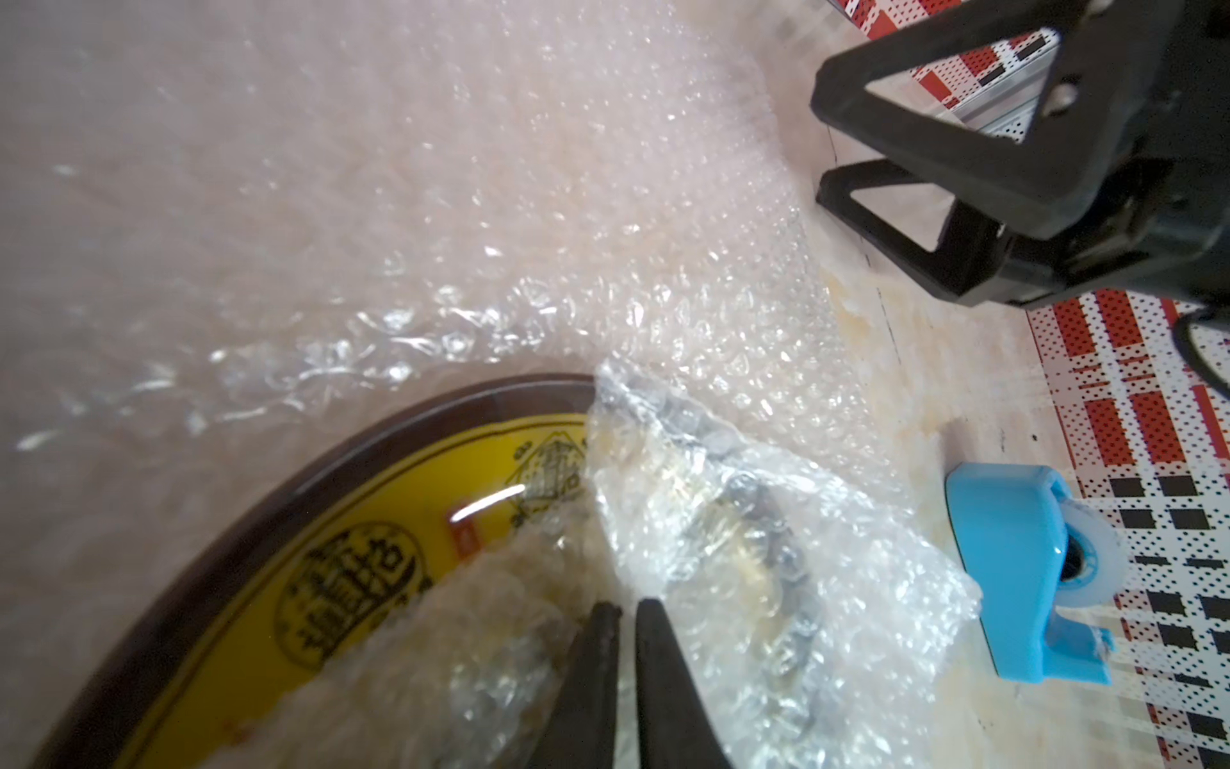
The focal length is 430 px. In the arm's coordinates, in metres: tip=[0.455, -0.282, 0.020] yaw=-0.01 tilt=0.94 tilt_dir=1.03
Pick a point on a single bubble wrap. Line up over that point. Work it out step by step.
Single bubble wrap: at (665, 300)
Where the gripper would land: (617, 624)
Error right in the picture: about 0.021 m
Error up in the picture: about 0.082 m
Picture right, in the arm's axes = (cos(yaw), sin(yaw)) = (cos(-0.01), sin(-0.01)) = (1.000, -0.010)
Picture up, in the arm's axes = (-sin(yaw), cos(yaw)) = (0.010, 1.000)
Move = error right * picture right + error up * picture up = 0.021 * (1.000, -0.010) + 0.082 * (0.010, 1.000) = (0.022, 0.082) m
Target = tip + move = (0.455, -0.282) + (0.022, 0.082) = (0.477, -0.200) m
Length of the move = sqrt(0.022^2 + 0.082^2) = 0.085 m
Lined up before moving (within 0.02 m)? 0.085 >= 0.02, so no
